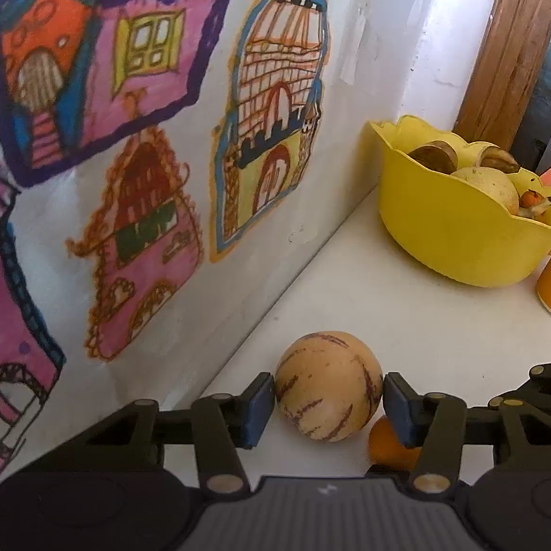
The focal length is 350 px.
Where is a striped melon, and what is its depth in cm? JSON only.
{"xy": [328, 386], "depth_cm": 13.8}
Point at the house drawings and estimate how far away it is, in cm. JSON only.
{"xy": [145, 166], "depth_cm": 6.8}
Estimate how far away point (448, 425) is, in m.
0.08
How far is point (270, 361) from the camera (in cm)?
19.3
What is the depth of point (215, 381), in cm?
17.1
